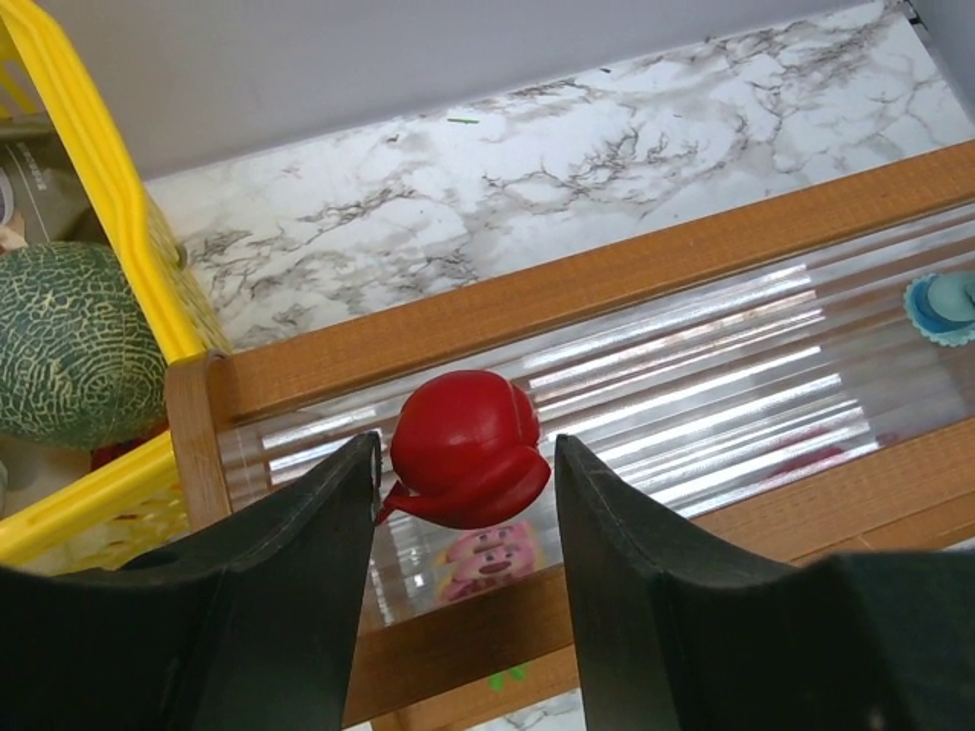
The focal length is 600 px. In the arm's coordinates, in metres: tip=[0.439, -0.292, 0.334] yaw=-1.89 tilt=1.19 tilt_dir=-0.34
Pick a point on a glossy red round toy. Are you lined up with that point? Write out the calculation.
Glossy red round toy: at (468, 465)
Where the gripper would land, going straight down: (465, 448)
Error right in the image ≈ 0.001 m
Error up in the image ≈ -0.008 m
Image right, in the arm's axes = (cos(yaw), sin(yaw)) = (cos(-1.89), sin(-1.89)) = (-0.314, -0.949)
Image up, in the arm's axes = (-sin(yaw), cos(yaw)) = (0.949, -0.314)
Move = error right × image right + error up × image up = 0.001 × (-0.314, -0.949) + (-0.008) × (0.949, -0.314) = (-0.008, 0.002) m
New position = tip + move = (0.439, -0.292) + (-0.008, 0.002) = (0.431, -0.290) m
Length of the move = √((-0.008)² + 0.002²) = 0.008 m
Lined up (within 0.02 m)? 0.008 < 0.02, so yes
